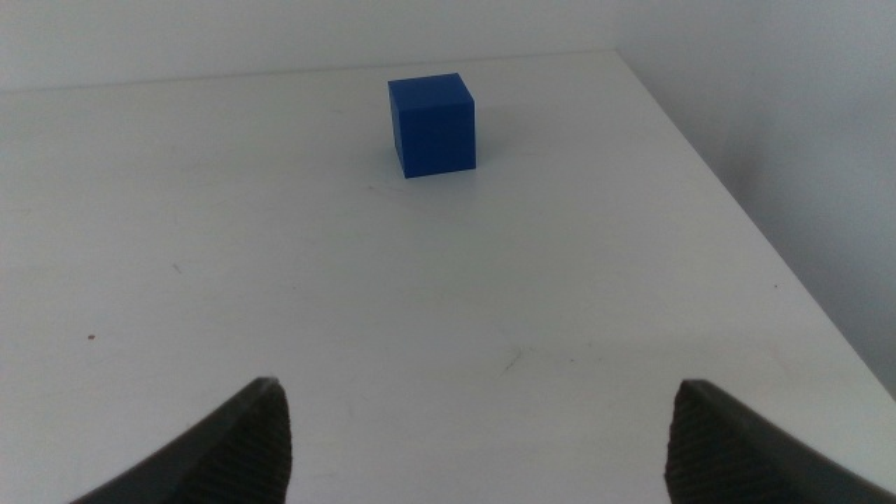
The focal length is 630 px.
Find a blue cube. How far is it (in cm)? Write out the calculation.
Location: (434, 116)
Edges: (429, 77), (440, 172)
Size in pixels = sqrt((440 - 429)^2 + (172 - 77)^2) = 96 px
Actual size ≈ 6.7 cm
Depth = focal length * actual size / size in pixels = 630 * 6.7 / 96 = 44.0 cm
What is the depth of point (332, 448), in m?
0.269
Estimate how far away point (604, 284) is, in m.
0.345
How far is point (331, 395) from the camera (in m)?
0.293
